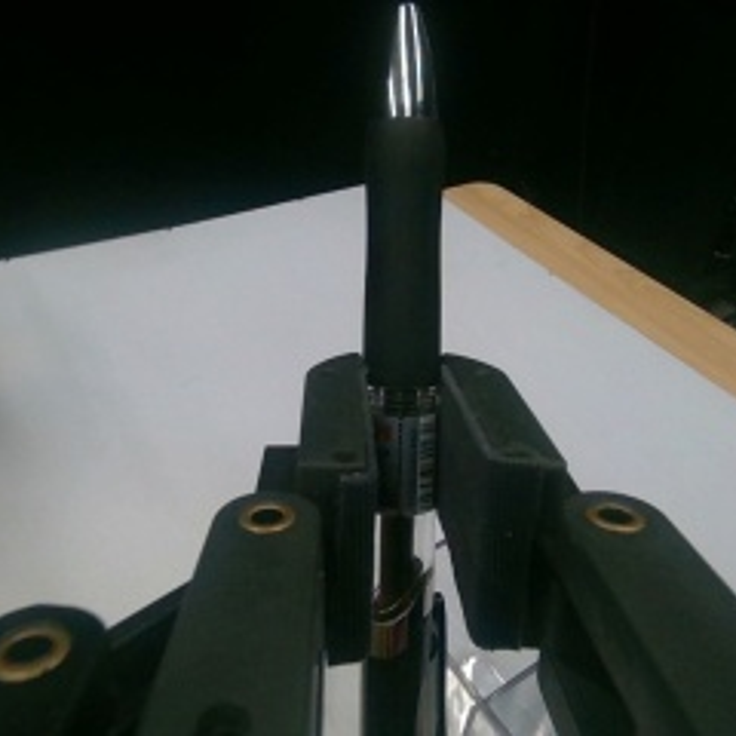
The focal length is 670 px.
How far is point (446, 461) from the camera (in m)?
0.095
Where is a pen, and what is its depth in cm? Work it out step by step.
Location: (406, 139)
Edges: (366, 367), (440, 367)
Span in pixels = 440 − 366 = 74 px
Actual span ≈ 1.1 cm
Distance from the camera = focal length × actual span / span in pixels = 670 × 1.1 / 74 = 10.0 cm
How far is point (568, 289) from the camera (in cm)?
51.5
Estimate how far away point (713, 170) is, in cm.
142.0
